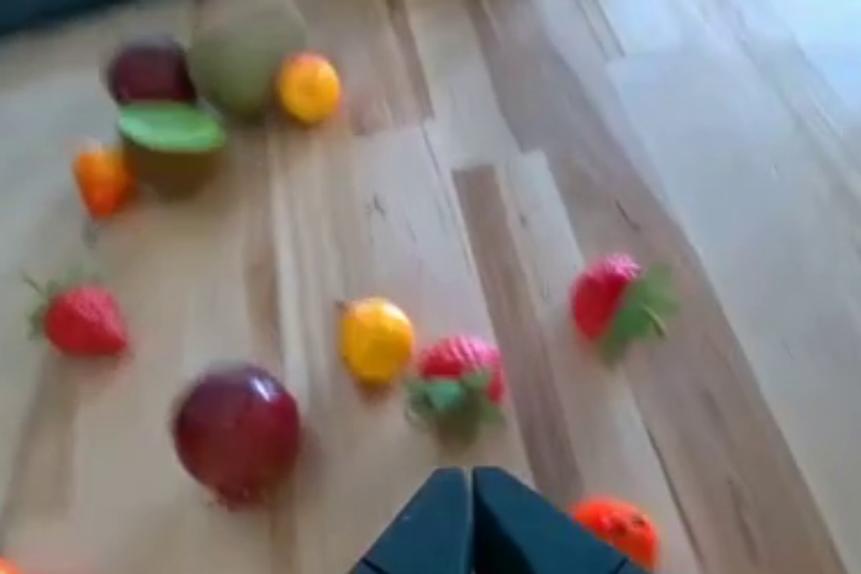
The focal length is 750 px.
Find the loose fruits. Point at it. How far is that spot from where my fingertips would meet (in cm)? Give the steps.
Where the fingertips would meet: pixel (479, 491), depth ≈ 10.9 cm
Loose fruits: pixel (237, 430), depth ≈ 25.7 cm
Ahead = object depth − fingertip depth = 25.7 − 10.9 = 14.8 cm
Right of the fingertips ≈ -6.9 cm
Down from the fingertips ≈ 0.4 cm
Distance = √(ahead² + right² + down²) = √(14.8² + (-6.9)² + 0.4²) = 16.3 cm
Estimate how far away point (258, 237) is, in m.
0.356
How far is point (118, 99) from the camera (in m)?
0.386
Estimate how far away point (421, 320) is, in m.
0.313
